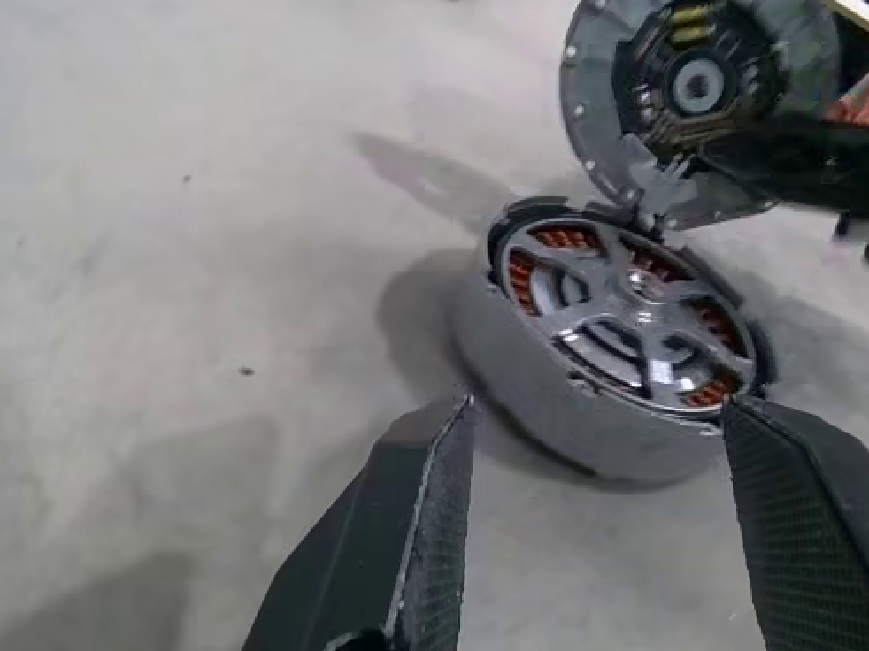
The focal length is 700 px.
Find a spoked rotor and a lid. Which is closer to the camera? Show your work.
Spoked rotor: pixel (645, 310), depth: about 20.3 cm
Lid: pixel (701, 76), depth: about 22.7 cm
Depths: 20.3 < 22.7
Closer: spoked rotor
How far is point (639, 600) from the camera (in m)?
0.16
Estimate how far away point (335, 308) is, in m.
0.19
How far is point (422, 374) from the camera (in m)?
0.18
